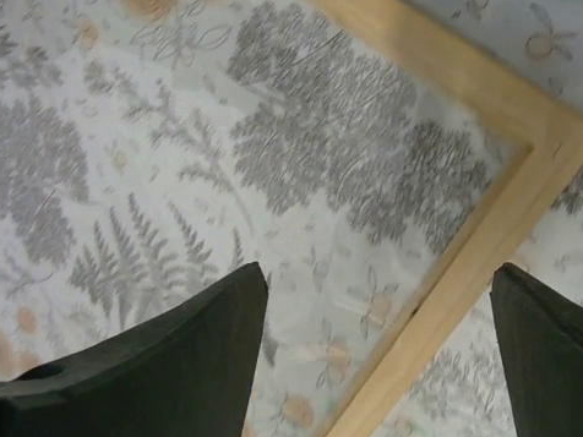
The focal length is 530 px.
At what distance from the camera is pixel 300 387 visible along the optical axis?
0.26 m

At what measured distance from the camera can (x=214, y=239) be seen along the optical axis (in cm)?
27.3

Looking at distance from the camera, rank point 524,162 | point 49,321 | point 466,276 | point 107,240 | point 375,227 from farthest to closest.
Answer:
point 49,321 → point 107,240 → point 375,227 → point 466,276 → point 524,162

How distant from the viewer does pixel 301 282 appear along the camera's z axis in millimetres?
247

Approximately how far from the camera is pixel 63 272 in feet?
1.16

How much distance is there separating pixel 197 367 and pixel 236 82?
16.8 centimetres

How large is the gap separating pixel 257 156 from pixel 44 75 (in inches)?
5.97

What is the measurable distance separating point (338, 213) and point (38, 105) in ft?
0.67

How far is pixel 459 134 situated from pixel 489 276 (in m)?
0.06

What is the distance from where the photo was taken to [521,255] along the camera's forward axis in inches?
7.29

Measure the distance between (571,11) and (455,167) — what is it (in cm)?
6.6

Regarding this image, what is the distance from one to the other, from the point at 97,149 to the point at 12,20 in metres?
0.09

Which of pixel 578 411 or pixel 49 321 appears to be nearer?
pixel 578 411

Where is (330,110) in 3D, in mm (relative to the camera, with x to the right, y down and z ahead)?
(17, -44, 218)

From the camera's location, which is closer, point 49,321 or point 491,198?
point 491,198

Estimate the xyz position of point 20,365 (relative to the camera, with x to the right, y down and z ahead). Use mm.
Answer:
(-189, 104, 411)

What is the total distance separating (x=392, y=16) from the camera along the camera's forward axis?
190 millimetres

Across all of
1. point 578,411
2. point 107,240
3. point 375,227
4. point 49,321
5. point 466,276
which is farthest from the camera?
point 49,321

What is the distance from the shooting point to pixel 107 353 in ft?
0.30

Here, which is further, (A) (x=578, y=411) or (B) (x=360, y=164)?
(B) (x=360, y=164)

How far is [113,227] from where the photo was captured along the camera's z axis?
315 millimetres

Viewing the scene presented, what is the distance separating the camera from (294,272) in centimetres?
24.8

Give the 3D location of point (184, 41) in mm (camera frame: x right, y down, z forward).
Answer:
(-48, -82, 255)
